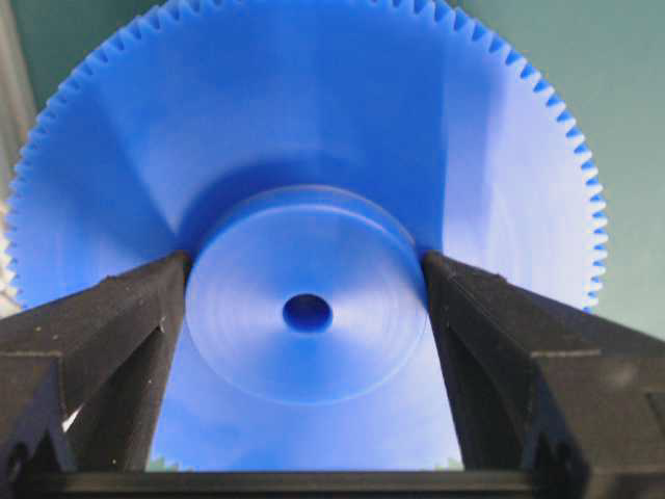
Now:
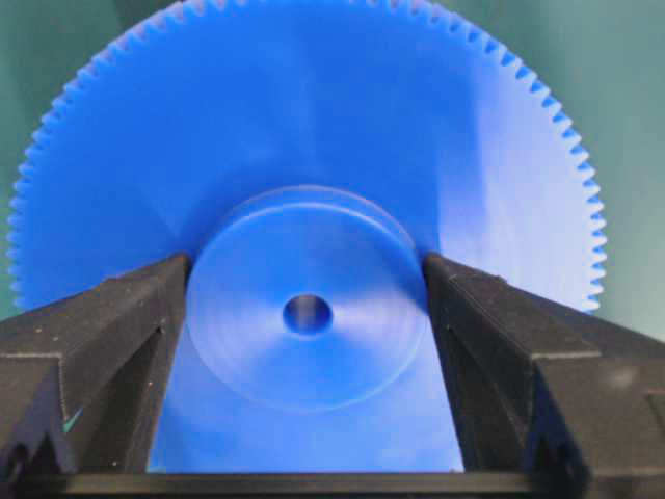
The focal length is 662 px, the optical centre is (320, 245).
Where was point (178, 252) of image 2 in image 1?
moved
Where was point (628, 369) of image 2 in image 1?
on the gripper
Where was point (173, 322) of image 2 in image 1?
moved
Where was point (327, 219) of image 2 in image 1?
moved
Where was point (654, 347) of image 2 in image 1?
on the gripper
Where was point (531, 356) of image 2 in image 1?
on the gripper
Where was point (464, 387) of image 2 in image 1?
on the gripper
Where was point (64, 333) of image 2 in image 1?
on the gripper
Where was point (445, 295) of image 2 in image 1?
on the gripper
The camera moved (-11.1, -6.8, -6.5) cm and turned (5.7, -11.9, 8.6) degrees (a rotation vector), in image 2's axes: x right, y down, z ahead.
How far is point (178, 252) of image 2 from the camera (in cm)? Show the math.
In image 1: it moved, so can't triangulate
Depth by eye ~ 17.2 cm
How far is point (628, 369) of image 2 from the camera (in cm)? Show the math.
In image 1: it moves with the camera, so can't triangulate
Depth by eye ~ 9.1 cm
